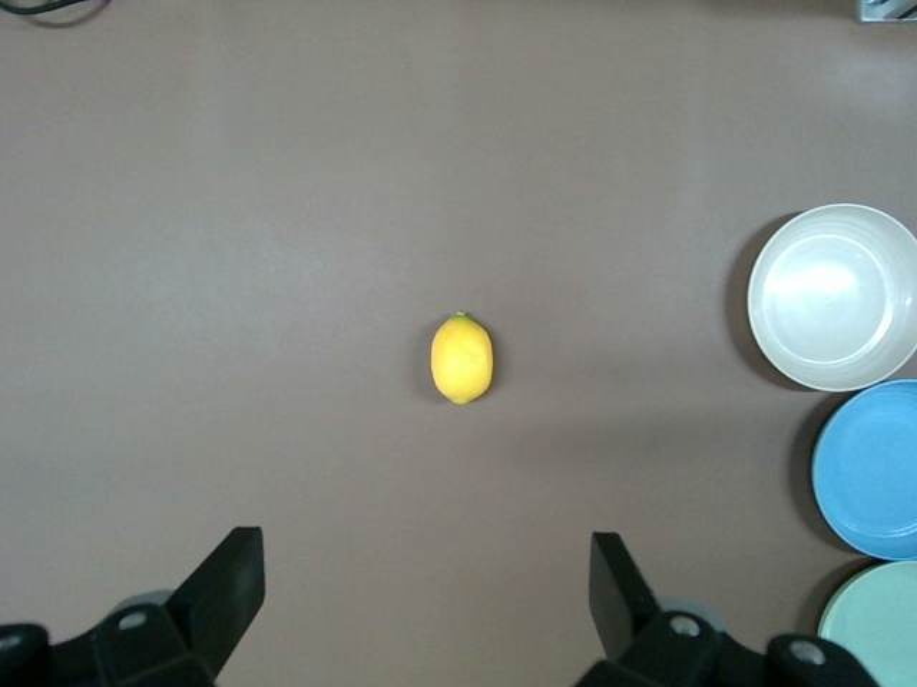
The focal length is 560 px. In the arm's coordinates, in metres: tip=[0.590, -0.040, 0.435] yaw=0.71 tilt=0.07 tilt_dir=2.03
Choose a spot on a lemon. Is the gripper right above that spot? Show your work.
Lemon: at (460, 354)
Going straight down, the gripper lands at: (447, 398)
Error right in the image ≈ 0.014 m
Error up in the image ≈ 0.050 m
Image right, in the arm's axes = (cos(yaw), sin(yaw)) = (cos(0.71), sin(0.71)) = (0.758, 0.652)
Image up, in the arm's axes = (-sin(yaw), cos(yaw)) = (-0.652, 0.758)
Move = error right × image right + error up × image up = 0.014 × (0.758, 0.652) + 0.050 × (-0.652, 0.758) = (-0.022, 0.047) m
Target = tip + move = (0.590, -0.040) + (-0.022, 0.047) = (0.568, 0.007) m
Distance to move = √((-0.022)² + 0.047²) = 0.052 m
Lined up (within 0.02 m)? 0.052 ≥ 0.02, so no
